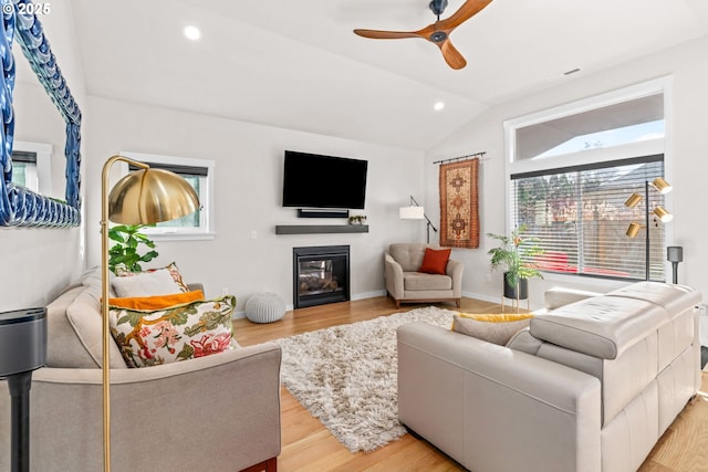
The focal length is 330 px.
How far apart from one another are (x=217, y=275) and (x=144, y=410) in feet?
10.2

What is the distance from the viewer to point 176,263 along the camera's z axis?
12.7 feet

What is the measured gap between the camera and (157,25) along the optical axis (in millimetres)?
2910

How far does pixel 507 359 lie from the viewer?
136cm

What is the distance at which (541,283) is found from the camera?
15.0ft

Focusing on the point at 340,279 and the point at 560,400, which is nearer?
the point at 560,400

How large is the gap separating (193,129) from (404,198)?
3.50 meters

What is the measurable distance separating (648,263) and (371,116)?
3.74 meters

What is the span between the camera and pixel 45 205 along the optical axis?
4.48 ft

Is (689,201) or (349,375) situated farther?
(689,201)

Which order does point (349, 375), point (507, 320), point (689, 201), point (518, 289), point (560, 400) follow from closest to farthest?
point (560, 400) < point (507, 320) < point (349, 375) < point (689, 201) < point (518, 289)

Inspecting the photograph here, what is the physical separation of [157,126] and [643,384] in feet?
15.1

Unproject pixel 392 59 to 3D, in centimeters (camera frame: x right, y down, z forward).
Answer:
(43, -199, 376)

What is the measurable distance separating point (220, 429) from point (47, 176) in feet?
4.48

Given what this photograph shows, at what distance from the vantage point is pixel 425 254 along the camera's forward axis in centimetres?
533

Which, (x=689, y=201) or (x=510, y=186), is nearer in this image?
(x=689, y=201)

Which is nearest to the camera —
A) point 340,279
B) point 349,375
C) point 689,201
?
point 349,375

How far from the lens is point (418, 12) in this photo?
295 centimetres

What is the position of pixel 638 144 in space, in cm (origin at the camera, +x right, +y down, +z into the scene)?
(316, -102, 371)

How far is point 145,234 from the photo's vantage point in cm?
362

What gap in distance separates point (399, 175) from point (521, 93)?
7.13ft

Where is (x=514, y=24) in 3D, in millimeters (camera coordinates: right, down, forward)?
(1502, -1972, 3121)

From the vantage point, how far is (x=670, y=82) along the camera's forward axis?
11.4 feet
